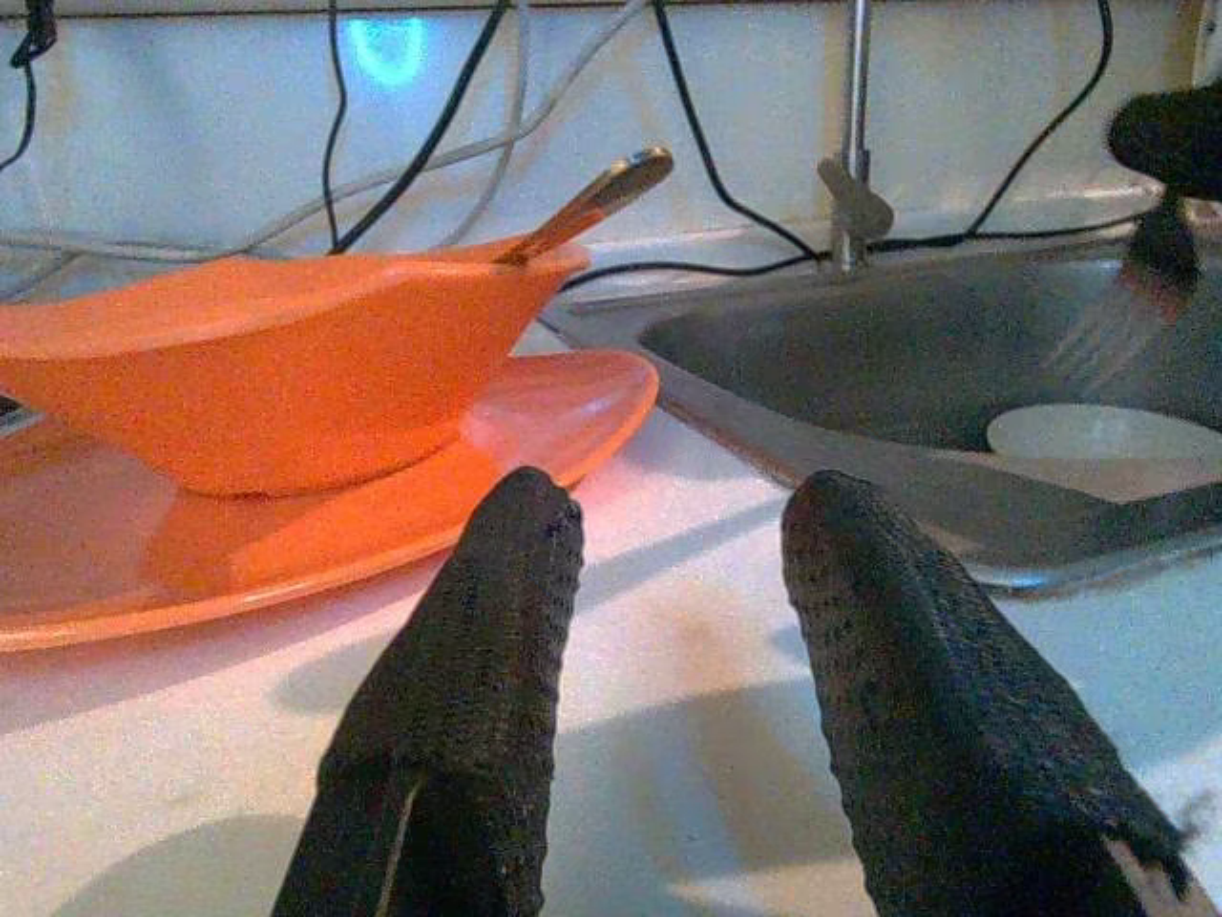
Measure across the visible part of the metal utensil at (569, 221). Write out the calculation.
Real span ≈ 4.6 cm
Edge pixels: (512, 263), (666, 151)
Apparent span = √((666 - 512)² + (263 - 151)²) = 190 px
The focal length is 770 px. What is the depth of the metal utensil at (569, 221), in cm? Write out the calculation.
Distance = focal length · real span / apparent span = 770 · 4.6 / 190 = 18.6 cm
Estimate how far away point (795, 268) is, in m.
0.61
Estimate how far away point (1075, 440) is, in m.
0.57
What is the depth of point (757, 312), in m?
0.53
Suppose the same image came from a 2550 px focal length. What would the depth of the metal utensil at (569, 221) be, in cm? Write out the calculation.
Distance = focal length · real span / apparent span = 2550 · 4.6 / 190 = 61.7 cm
